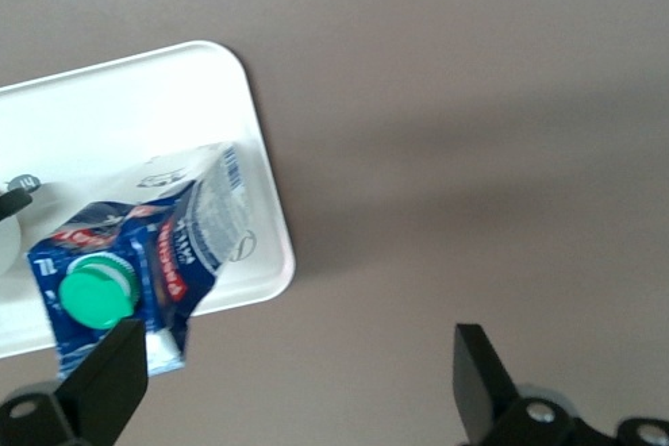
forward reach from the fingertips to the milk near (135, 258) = 7.8 centimetres
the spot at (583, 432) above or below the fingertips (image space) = below
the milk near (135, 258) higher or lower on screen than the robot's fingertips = higher
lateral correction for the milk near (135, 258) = 8.3 centimetres left
